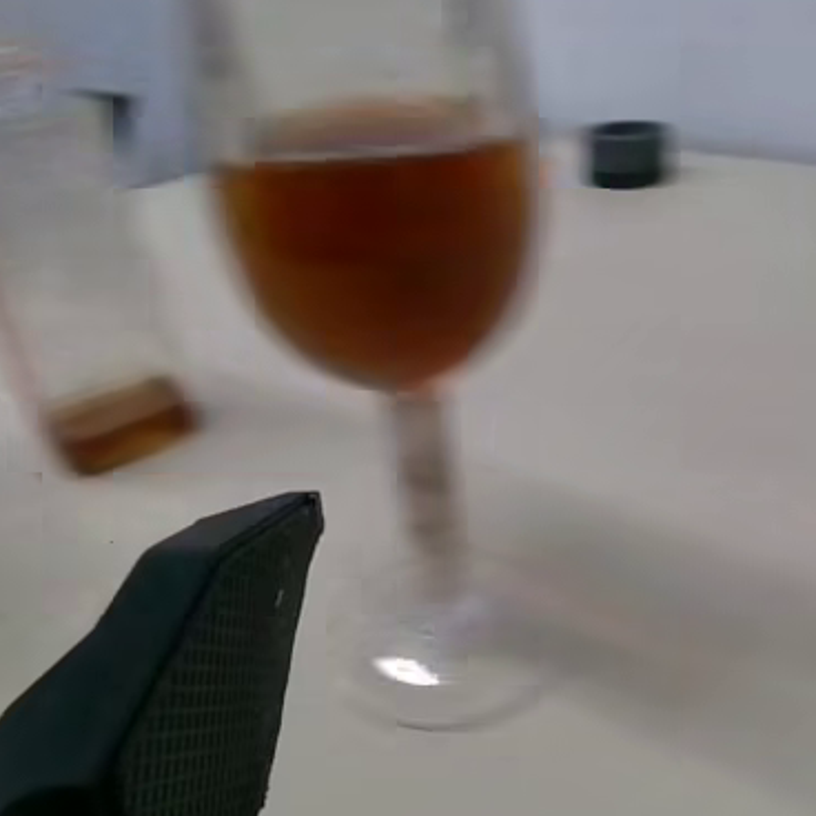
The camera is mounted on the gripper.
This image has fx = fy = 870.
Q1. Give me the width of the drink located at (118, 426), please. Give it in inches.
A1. 1.2 inches

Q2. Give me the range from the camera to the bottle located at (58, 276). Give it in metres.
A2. 0.337 metres

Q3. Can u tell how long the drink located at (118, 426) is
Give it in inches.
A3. 2.1 inches

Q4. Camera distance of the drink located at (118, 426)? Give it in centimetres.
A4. 35.7 centimetres

